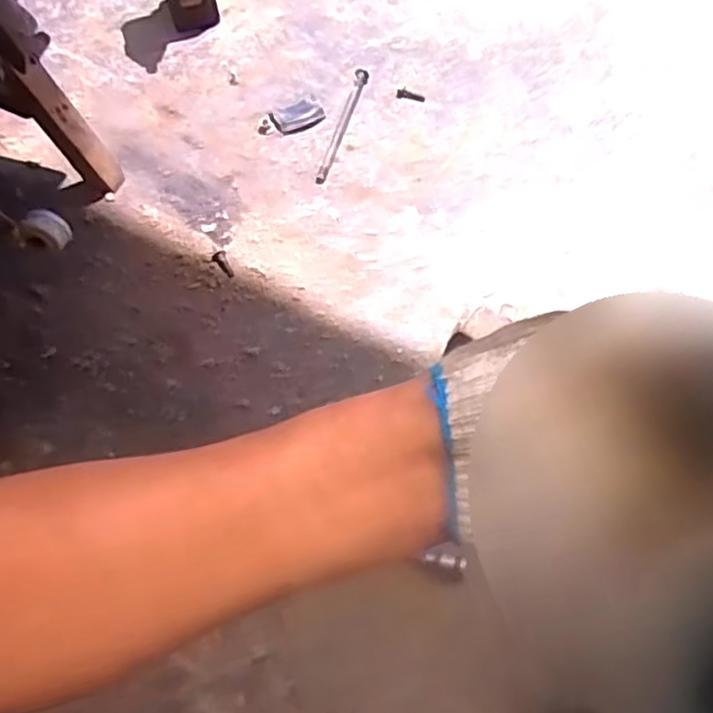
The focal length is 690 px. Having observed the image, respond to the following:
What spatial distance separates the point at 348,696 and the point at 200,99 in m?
0.849

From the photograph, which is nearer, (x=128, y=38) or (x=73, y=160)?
(x=73, y=160)

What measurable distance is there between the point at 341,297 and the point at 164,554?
1.907 feet

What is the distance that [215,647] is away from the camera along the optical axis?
65.2cm

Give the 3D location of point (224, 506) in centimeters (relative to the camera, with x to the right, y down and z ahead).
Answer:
(-5.2, 5.9, 28.3)

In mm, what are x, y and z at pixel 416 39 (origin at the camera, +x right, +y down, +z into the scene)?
(98, -516, 1083)

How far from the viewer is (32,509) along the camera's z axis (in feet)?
0.949

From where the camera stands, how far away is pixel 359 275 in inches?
34.01

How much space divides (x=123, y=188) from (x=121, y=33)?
0.338m

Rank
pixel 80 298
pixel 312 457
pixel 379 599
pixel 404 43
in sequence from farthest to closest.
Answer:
pixel 404 43 > pixel 80 298 > pixel 379 599 > pixel 312 457

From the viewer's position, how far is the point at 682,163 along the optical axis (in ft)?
3.096

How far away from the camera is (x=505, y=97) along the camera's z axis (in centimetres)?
101.0

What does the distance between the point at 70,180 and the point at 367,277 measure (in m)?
0.448

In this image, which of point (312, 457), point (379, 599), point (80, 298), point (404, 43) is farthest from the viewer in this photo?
point (404, 43)

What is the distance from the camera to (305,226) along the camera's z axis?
0.900 m

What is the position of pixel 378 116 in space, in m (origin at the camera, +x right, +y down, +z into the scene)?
(0.032, -0.357, 1.001)

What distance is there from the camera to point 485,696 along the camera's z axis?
61.6 centimetres

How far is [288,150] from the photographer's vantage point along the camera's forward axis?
98.0cm

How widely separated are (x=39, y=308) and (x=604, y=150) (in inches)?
30.69

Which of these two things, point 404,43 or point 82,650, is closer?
point 82,650

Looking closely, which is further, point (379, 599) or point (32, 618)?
point (379, 599)

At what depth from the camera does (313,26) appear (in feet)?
3.593

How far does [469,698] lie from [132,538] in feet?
1.442
